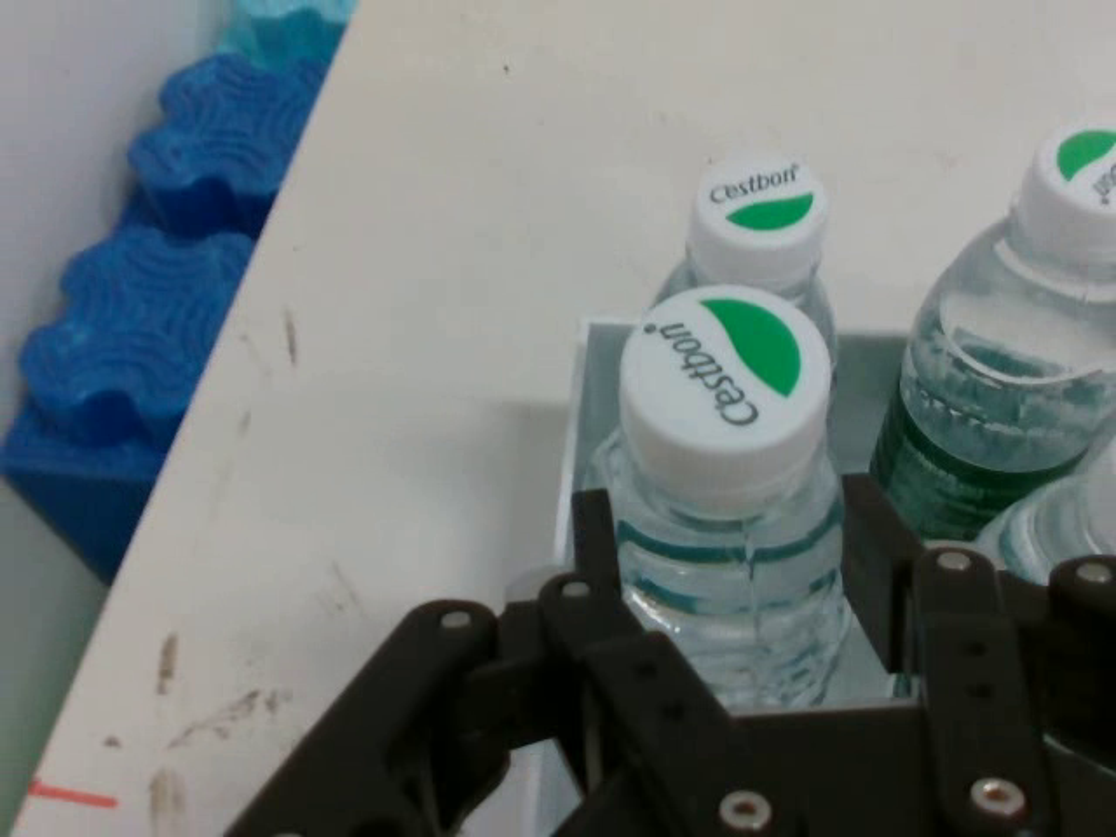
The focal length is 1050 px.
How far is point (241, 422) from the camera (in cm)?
45.1
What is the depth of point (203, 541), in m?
0.419
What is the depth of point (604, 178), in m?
0.520
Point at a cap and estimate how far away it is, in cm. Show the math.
Position in the image: (761, 204)
Edges: (692, 213), (823, 225)
Span in pixels = √((823 - 692)² + (225 - 213)²) = 132 px
Real span ≈ 3.0 cm
Distance from the camera = focal length · real span / span in pixels = 1050 · 3.0 / 132 = 23.9 cm
